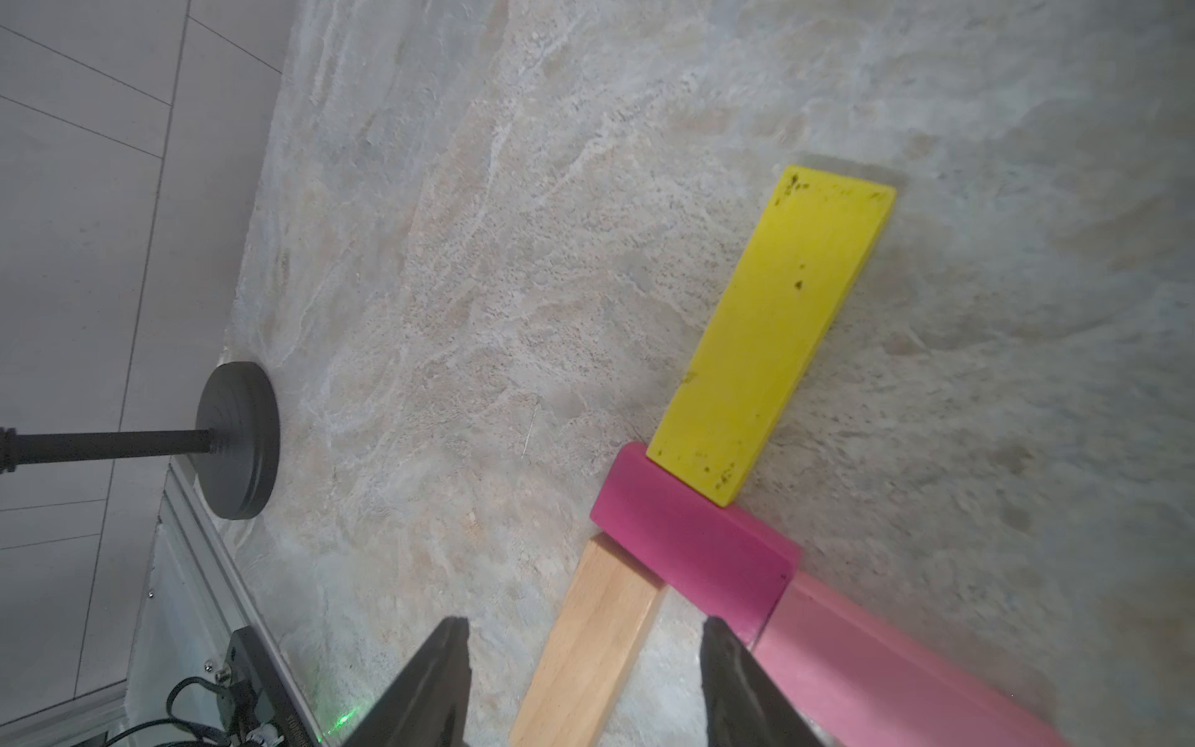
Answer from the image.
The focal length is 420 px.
[INFO] width of the yellow block at (823, 216) in scene: 30 millimeters
[INFO] depth to the yellow block at (823, 216): 115 millimeters
